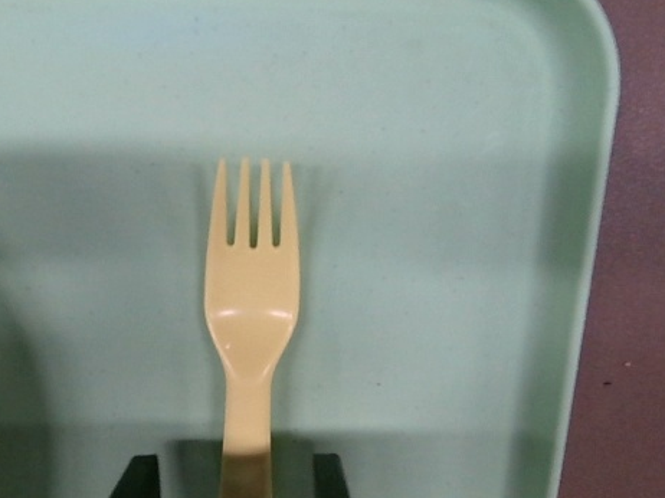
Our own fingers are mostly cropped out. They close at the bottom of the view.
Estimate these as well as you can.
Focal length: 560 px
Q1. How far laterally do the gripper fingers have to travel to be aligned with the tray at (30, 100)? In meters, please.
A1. Just about 0.053 m to the left.

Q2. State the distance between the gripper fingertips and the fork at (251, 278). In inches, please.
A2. That's about 2.5 in.

